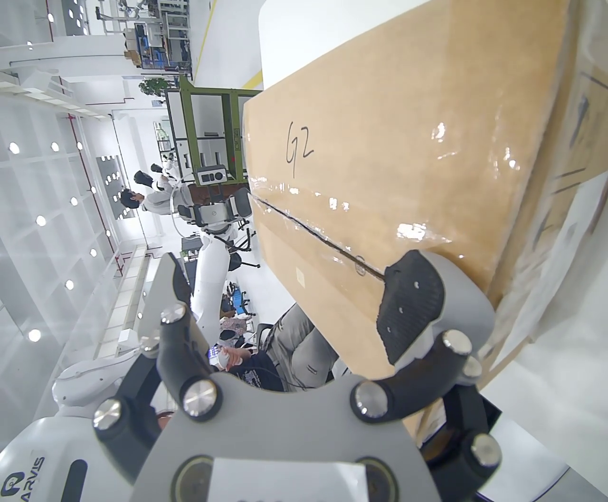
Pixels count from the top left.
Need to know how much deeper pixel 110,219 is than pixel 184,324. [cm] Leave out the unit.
565.6
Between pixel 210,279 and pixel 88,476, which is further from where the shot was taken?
pixel 210,279
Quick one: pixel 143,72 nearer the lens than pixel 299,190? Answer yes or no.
no
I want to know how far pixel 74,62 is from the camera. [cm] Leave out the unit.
425.8
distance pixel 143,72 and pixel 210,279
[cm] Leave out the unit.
651.1
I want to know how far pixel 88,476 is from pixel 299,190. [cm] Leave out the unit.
49.5
